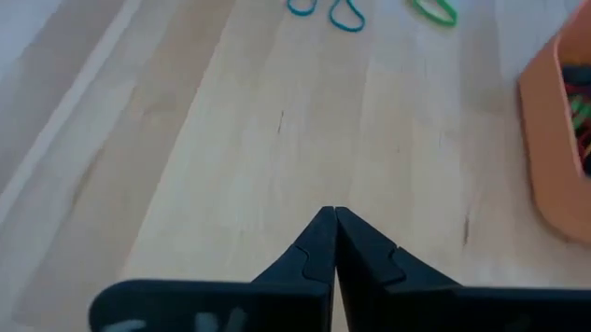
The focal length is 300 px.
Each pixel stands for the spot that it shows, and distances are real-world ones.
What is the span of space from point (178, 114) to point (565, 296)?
24.8 cm

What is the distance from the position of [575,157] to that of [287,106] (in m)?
0.218

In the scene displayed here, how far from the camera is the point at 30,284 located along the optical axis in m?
0.182

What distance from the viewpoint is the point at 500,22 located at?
344mm

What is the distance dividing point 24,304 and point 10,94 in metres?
0.155

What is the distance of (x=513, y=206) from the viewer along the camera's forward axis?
250mm

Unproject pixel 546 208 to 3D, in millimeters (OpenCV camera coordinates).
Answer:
(202, 34, 239)

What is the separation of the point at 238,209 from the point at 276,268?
0.159 m

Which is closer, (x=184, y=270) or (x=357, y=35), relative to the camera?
(x=184, y=270)

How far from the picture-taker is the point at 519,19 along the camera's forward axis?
0.351 metres

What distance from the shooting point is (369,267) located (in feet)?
0.214

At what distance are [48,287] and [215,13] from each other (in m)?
0.255

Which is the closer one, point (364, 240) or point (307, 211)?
point (364, 240)

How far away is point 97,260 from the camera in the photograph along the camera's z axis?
0.630 ft

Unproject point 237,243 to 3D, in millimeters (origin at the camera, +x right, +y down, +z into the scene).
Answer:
(-40, 54, 208)

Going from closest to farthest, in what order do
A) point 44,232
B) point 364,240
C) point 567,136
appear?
point 364,240 < point 44,232 < point 567,136

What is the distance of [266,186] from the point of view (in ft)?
0.746

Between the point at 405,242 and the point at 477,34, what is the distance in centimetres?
25.7

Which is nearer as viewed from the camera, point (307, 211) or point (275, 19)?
point (307, 211)

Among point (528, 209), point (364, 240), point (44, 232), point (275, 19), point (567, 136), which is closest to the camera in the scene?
point (364, 240)

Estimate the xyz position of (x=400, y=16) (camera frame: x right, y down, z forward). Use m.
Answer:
(0.112, -0.161, 0.323)

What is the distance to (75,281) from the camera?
7.32 inches

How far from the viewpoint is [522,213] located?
9.79 inches
